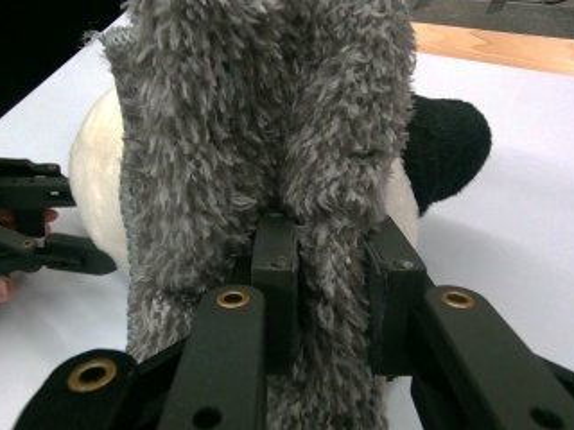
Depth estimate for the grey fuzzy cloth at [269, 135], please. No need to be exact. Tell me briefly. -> Approximately 9 cm.
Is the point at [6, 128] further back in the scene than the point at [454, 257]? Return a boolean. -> true
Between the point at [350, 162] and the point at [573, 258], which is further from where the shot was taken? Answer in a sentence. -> The point at [573, 258] is farther.
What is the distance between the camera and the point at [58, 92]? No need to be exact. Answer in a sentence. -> I'd estimate 46 cm.
